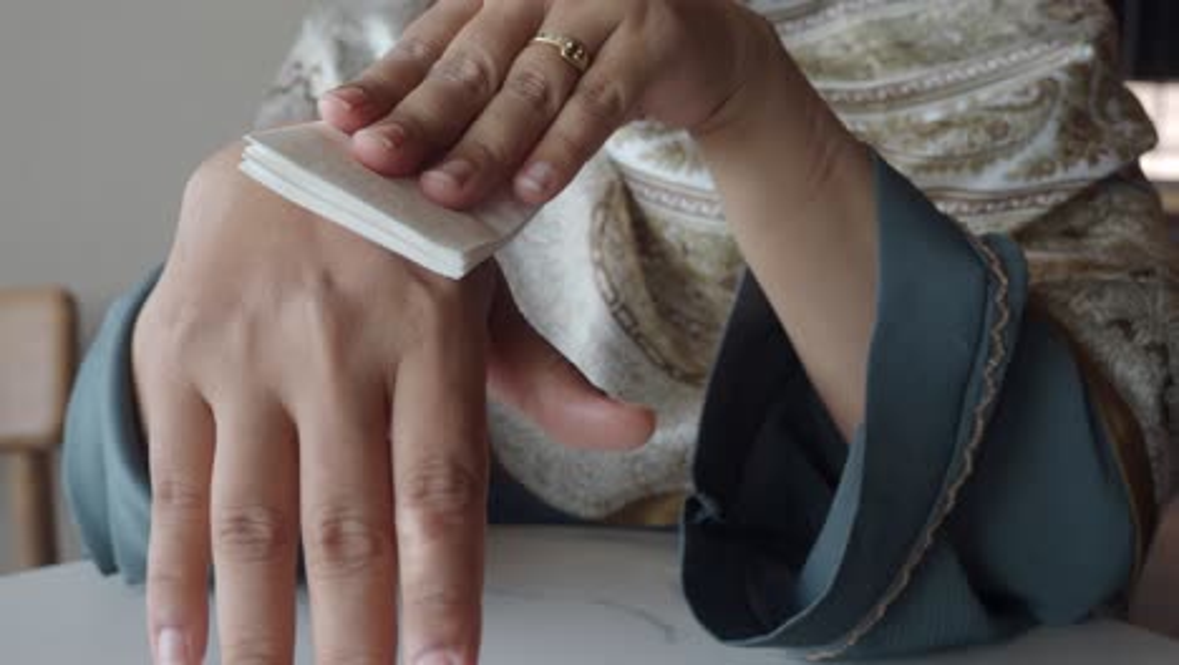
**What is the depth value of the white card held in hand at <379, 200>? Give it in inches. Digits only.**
22.9

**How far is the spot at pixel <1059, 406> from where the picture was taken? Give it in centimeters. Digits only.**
74.3

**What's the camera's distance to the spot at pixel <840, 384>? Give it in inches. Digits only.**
30.1

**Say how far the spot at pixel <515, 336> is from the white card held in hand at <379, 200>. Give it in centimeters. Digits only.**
10.8

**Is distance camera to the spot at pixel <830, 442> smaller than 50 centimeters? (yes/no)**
No.

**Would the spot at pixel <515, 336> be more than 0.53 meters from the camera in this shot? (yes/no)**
Yes.

